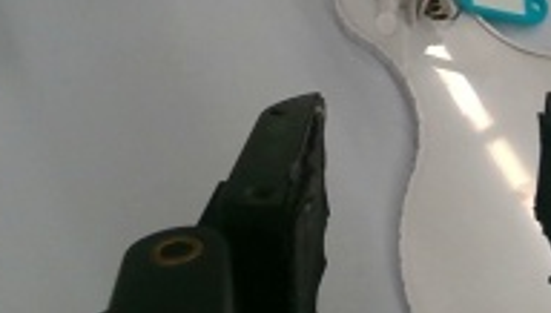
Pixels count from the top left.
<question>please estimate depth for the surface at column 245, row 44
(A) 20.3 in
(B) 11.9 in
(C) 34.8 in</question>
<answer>(B)</answer>
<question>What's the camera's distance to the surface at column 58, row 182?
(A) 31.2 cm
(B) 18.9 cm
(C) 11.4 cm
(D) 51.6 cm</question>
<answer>(A)</answer>
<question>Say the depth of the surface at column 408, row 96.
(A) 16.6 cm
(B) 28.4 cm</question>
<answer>(B)</answer>
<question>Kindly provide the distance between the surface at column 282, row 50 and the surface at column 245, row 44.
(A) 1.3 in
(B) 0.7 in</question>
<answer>(B)</answer>
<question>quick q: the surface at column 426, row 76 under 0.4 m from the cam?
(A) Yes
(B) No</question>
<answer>(A)</answer>
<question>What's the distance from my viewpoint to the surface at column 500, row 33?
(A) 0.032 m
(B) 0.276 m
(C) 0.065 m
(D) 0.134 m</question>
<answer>(B)</answer>
